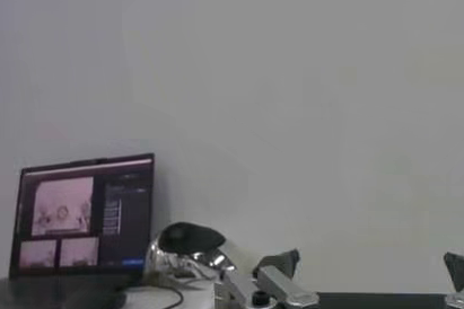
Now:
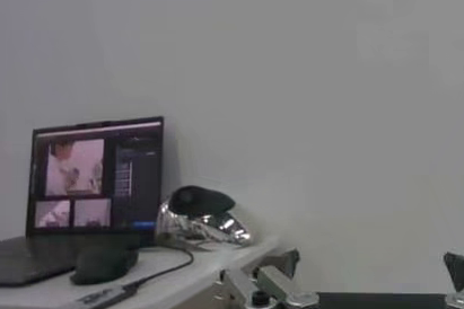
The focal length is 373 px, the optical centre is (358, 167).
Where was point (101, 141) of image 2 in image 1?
[90, 179]
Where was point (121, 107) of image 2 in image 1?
[111, 145]
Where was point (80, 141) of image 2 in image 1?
[69, 179]
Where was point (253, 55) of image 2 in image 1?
[243, 93]
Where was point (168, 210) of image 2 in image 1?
[158, 247]
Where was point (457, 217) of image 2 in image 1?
[447, 248]
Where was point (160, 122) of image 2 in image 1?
[151, 159]
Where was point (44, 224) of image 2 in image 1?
[29, 266]
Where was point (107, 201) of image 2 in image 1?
[95, 239]
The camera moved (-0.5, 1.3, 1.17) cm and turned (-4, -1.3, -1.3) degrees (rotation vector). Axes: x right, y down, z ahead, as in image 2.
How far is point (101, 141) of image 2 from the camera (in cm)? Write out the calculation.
Match in image 1: (90, 179)
Lens distortion: small
Corrected for the turn = (90, 179) rotated by (4, 1.3, 1.3) degrees = (103, 147)
Shift in y = 147 − 141 = 6 px, too small to triangulate
Depth by eye ≈ 79.6 cm
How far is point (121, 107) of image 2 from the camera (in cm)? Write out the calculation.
Match in image 1: (111, 145)
Lens distortion: small
Corrected for the turn = (111, 145) rotated by (4, 1.3, 1.3) degrees = (122, 114)
Shift in y = 114 − 107 = 7 px, too small to triangulate
Depth by eye ≈ 80.9 cm
